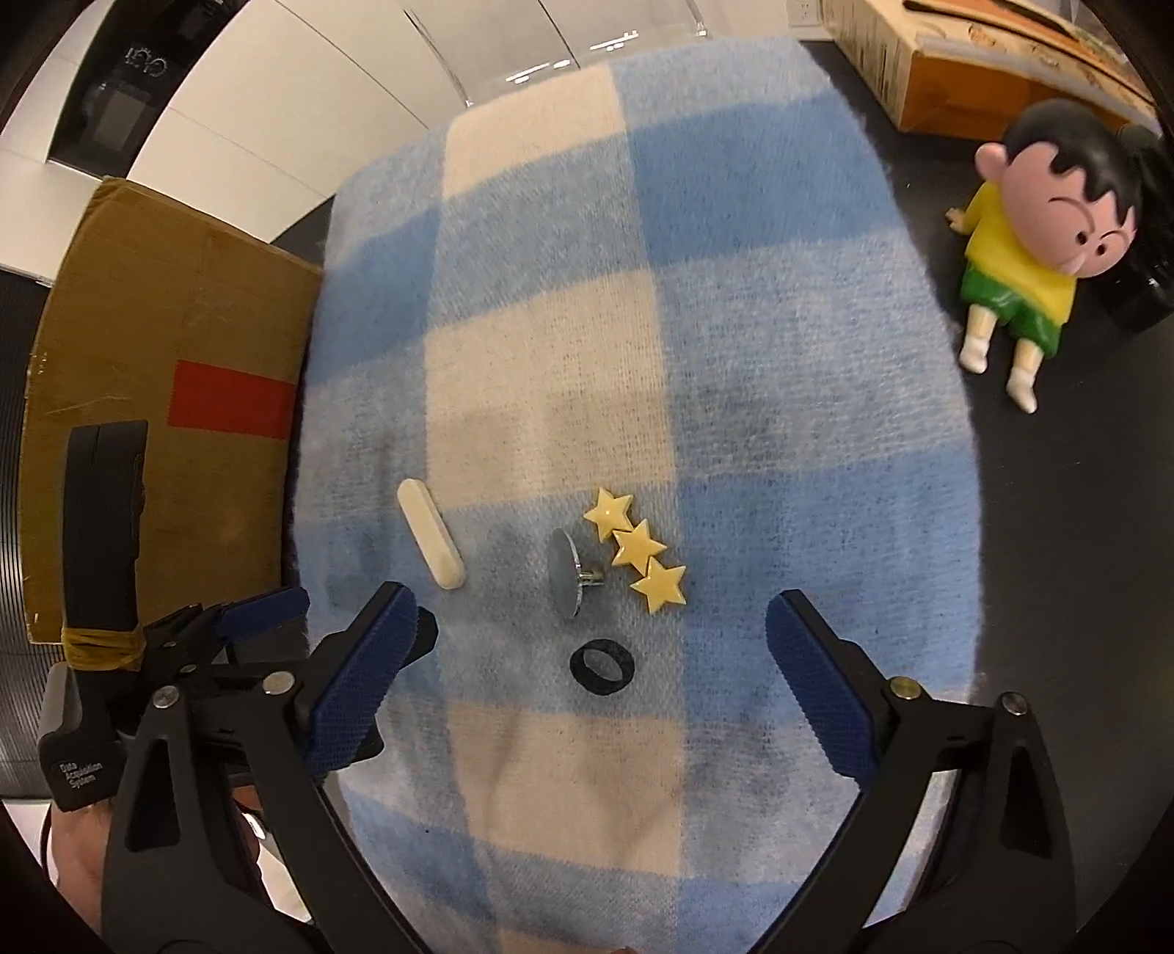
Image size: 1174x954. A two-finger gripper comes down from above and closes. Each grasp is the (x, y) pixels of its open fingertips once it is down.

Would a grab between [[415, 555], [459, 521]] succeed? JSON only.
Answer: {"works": true}

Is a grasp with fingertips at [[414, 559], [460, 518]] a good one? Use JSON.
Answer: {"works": true}

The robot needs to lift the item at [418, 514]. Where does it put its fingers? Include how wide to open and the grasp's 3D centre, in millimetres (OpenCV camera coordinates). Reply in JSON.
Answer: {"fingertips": [[410, 550], [456, 511]], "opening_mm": 39, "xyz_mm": [-81, 35, 223]}

